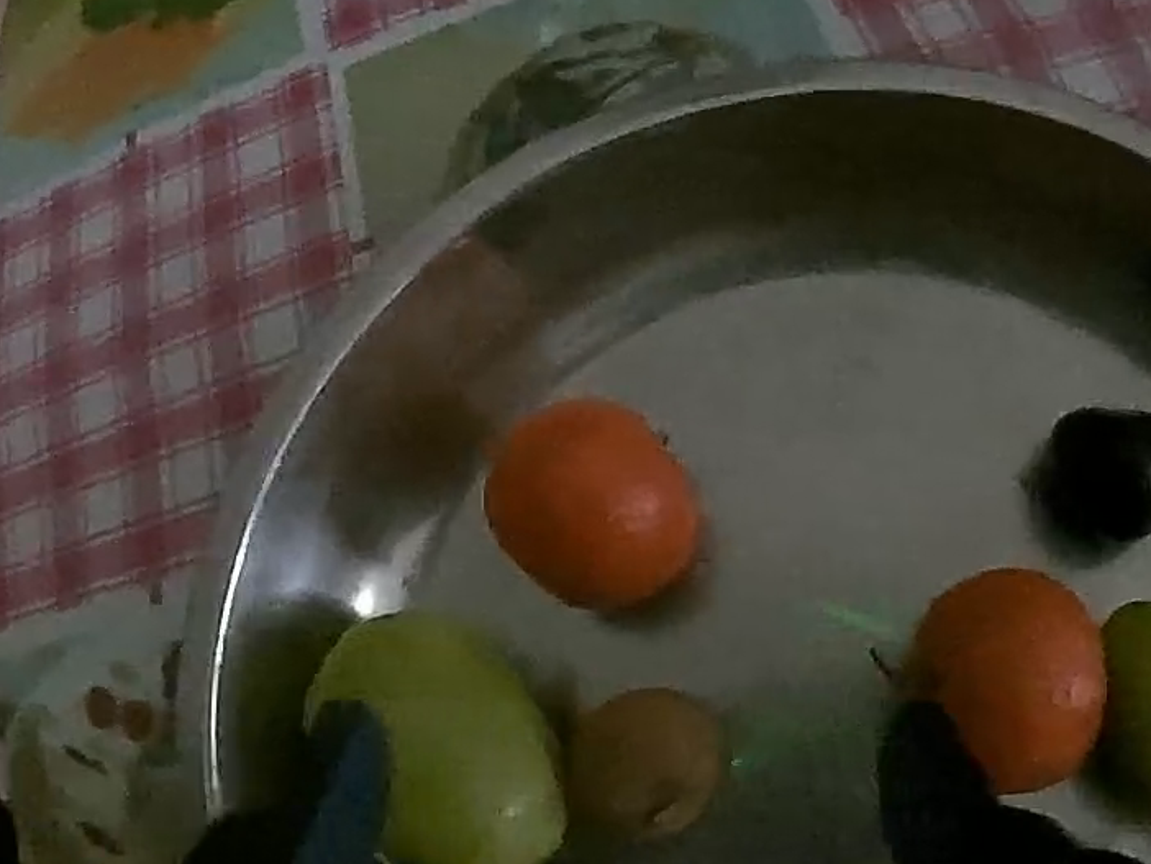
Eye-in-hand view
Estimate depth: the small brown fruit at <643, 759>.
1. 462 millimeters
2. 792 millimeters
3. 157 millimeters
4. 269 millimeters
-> 3
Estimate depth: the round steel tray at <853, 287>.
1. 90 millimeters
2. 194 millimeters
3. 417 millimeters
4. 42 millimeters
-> 2
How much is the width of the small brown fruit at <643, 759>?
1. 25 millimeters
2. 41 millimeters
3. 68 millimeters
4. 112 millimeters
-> 1
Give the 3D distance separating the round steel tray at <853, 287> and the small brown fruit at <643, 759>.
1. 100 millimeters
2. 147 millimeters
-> 1
